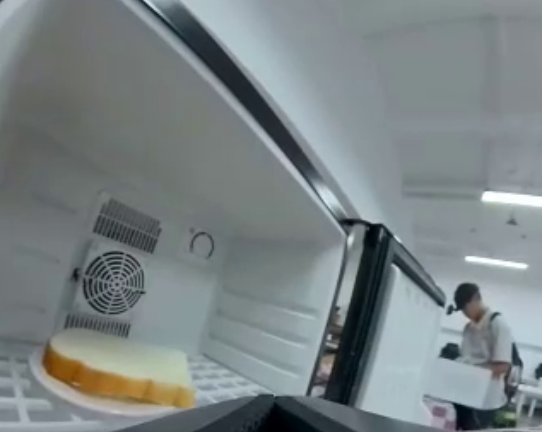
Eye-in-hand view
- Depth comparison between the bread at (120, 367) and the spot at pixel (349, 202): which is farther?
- the spot at pixel (349, 202)
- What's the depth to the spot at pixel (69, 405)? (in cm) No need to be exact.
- approx. 12 centimeters
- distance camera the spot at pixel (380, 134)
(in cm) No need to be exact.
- approx. 296 centimeters
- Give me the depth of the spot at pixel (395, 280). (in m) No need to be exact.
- approx. 0.33 meters
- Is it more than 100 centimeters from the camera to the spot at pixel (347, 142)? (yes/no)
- yes
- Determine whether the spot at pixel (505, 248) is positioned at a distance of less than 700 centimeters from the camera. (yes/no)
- yes
